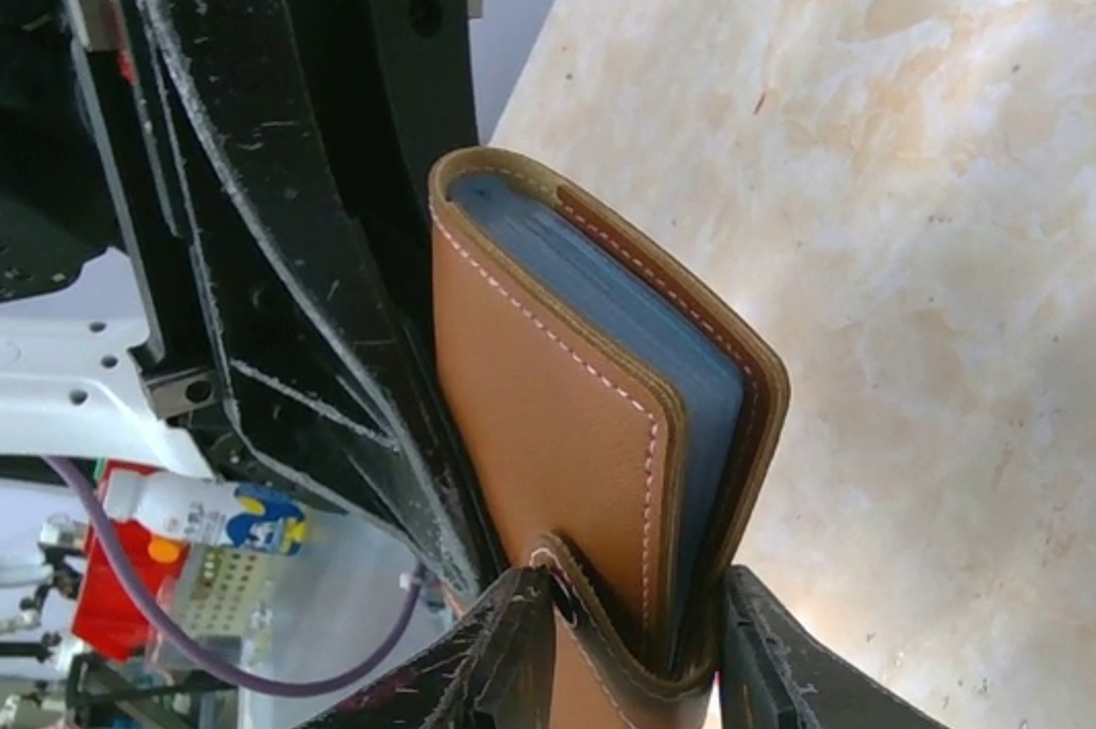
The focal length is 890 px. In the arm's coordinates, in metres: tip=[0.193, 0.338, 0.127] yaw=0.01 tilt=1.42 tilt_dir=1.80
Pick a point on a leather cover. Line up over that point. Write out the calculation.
Leather cover: at (565, 412)
Spot straight below the gripper: (1031, 669)
Offset right in the image ≈ 0.020 m, ignoring height (the point only appears left of the landing spot because of the viewpoint)
Offset up in the image ≈ 0.016 m
Image right, in the arm's axes = (cos(yaw), sin(yaw)) = (cos(0.01), sin(0.01)) = (1.000, 0.010)
Image up, in the arm's axes = (-sin(yaw), cos(yaw)) = (-0.010, 1.000)
Move = offset right × image right + offset up × image up = 0.020 × (1.000, 0.010) + 0.016 × (-0.010, 1.000) = (0.020, 0.016) m
Target = tip + move = (0.193, 0.338) + (0.020, 0.016) = (0.213, 0.354) m
Length of the move = √(0.020² + 0.016²) = 0.026 m
Already lined up (within 0.02 m)? 0.026 ≥ 0.02, so no
